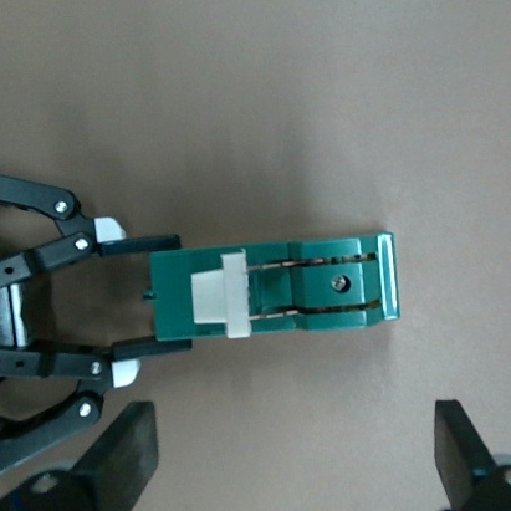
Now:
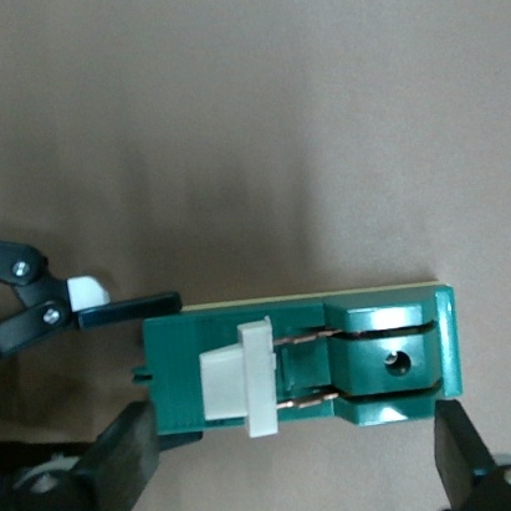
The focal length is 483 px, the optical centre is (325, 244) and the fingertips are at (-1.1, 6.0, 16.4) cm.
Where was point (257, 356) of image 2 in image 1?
[234, 276]
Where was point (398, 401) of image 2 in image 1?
[342, 313]
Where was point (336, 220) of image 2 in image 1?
[305, 181]
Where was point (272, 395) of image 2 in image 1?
[246, 308]
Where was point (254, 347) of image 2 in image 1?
[231, 269]
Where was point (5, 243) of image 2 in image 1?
[50, 186]
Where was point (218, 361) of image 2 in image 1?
[205, 279]
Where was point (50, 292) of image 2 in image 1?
[81, 227]
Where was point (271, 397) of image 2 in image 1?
[245, 308]
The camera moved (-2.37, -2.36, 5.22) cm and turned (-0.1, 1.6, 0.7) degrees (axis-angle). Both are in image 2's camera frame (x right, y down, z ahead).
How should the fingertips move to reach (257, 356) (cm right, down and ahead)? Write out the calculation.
Match in image 1: (234, 276)
Lens distortion: small
Without the rotation = (234, 276) rotated by (0.1, -1.6, -0.7) degrees = (220, 277)
Shift in y = 277 - 356 = -79 px
Pixels from centre = 277 - 244 = 33 px
Depth = (focal length * move down - pixels from centre * move ahead) / shift = (483 * (-2.36) - 33 * 5.22) / (-79) = (-1139.88 - 172.26) / (-79) = -1312.14 / (-79) = 16.6 cm
Right of the camera = (x - centre x) * depth / focal length = (257 - 325) * 16.6 / 483 = -2.3 cm
Down from the camera = (y - centre y) * depth / focal length = (356 - 244) * 16.6 / 483 = 3.8 cm
Offset = (right, down, depth) - fingertips = (-2.3, 3.8, 16.6) - (-1.1, 6.0, 16.4) = (-1.2, -2.2, 0.2) cm
Between the fingers? no
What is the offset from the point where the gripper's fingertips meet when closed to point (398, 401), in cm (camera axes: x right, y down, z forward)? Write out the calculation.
Match in image 1: (342, 313)
Lens distortion: small
Without the rotation = (342, 313) rotated by (0.1, -1.6, -0.7) degrees = (329, 312)
Shift in y = 312 - 401 = -89 px
Pixels from centre = 312 - 244 = 68 px
Depth = (focal length * move down - pixels from centre * move ahead) / shift = (483 * (-2.36) - 68 * 5.22) / (-89) = (-1139.88 - 354.96) / (-89) = -1494.84 / (-89) = 16.8 cm
Right of the camera = (x - centre x) * depth / focal length = (398 - 325) * 16.8 / 483 = 2.5 cm
Down from the camera = (y - centre y) * depth / focal length = (401 - 244) * 16.8 / 483 = 5.5 cm
Offset = (right, down, depth) - fingertips = (2.5, 5.5, 16.8) - (-1.1, 6.0, 16.4) = (3.6, -0.5, 0.4) cm
Between the fingers? maybe
